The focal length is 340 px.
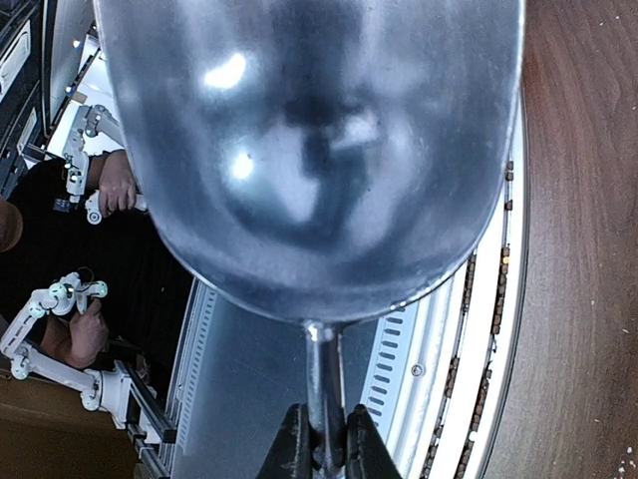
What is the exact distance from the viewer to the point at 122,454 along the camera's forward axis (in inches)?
72.75

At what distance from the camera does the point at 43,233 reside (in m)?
0.586

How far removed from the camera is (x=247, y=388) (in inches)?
16.29

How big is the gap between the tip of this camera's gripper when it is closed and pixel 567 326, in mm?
203

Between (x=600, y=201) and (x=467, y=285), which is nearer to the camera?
(x=600, y=201)

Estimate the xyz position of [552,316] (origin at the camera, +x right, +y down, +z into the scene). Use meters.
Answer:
(0.168, 0.058, 0.205)

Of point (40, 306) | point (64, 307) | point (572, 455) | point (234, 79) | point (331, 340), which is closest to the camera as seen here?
point (234, 79)

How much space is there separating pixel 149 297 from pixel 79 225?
252 millimetres

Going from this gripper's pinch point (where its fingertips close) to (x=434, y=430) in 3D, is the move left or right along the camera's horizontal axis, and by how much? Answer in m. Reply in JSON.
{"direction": "right", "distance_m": 0.089}

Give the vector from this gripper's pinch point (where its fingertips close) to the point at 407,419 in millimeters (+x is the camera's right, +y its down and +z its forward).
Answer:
(70, 102, 164)

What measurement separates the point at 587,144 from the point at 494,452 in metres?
0.258

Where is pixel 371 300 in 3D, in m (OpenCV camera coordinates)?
(0.011, 0.014, 0.076)

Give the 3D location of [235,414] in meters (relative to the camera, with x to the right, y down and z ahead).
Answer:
(-0.122, 0.246, 0.415)

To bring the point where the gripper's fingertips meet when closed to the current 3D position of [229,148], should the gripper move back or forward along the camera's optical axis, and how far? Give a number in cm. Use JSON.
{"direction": "back", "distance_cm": 3.7}

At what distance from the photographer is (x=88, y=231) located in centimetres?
66.8

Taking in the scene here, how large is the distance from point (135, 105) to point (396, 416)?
11.64 inches

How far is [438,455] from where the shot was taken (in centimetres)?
22.5

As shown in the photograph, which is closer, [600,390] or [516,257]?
[600,390]

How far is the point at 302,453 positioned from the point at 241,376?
408 mm

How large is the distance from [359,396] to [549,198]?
9.70 inches

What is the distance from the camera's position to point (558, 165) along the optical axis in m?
0.232

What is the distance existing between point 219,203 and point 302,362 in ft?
1.096

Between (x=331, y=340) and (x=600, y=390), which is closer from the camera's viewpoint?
(x=331, y=340)

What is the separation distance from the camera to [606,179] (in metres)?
0.199

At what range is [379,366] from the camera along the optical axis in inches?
11.61

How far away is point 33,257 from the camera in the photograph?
56.2cm

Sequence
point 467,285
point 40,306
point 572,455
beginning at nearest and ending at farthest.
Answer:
point 572,455
point 467,285
point 40,306
